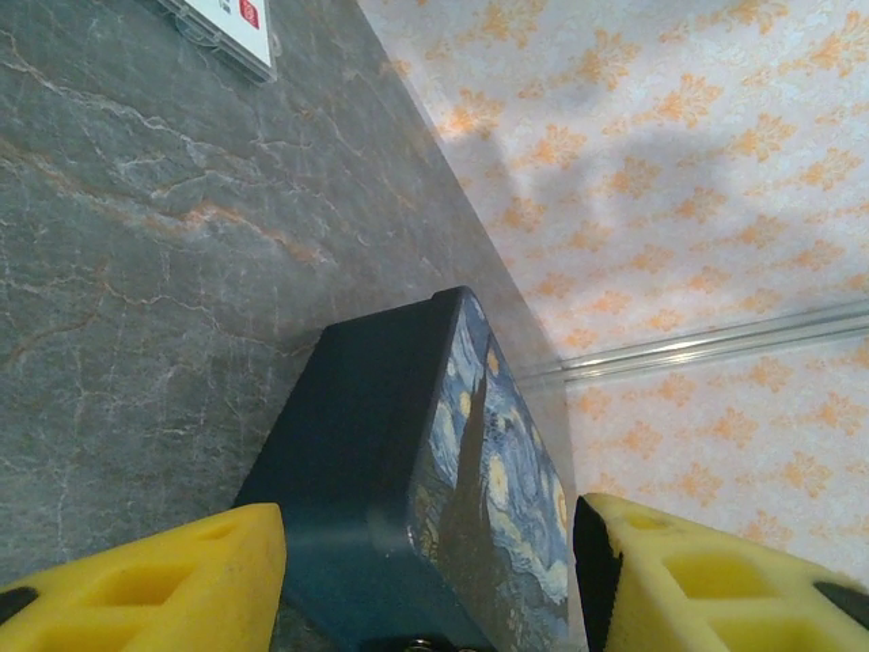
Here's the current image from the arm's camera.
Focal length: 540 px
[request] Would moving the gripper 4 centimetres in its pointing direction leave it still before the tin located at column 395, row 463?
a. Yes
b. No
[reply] a
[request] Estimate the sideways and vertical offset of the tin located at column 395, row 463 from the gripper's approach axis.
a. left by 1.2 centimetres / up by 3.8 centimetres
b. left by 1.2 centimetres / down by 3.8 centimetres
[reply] b
